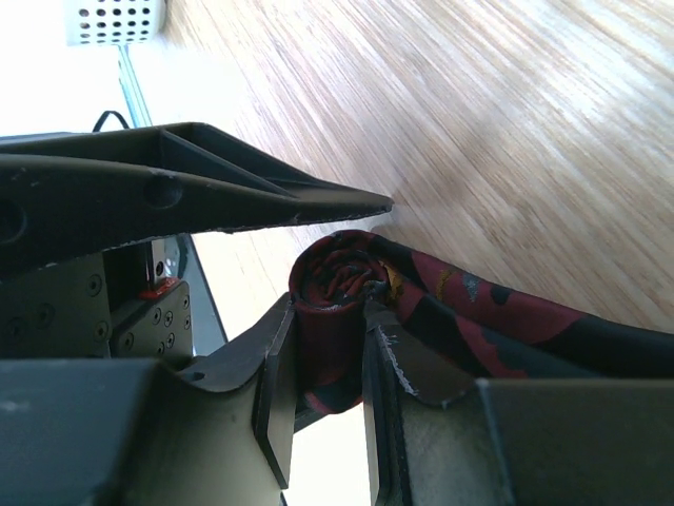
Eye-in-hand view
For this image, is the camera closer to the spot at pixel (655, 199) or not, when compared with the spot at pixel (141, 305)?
Yes.
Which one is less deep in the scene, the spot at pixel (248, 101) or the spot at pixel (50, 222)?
The spot at pixel (50, 222).
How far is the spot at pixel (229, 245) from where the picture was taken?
31.8 centimetres.
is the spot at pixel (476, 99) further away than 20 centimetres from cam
No.
